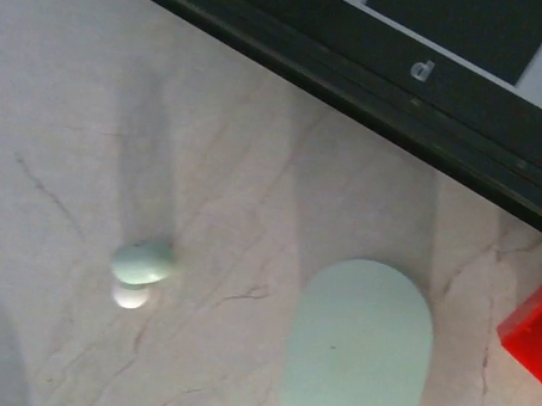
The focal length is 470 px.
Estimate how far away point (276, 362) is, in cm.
16.1
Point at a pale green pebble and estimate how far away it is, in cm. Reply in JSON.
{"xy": [144, 262], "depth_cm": 15.7}
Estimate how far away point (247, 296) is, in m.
0.162
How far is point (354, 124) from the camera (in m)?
0.149
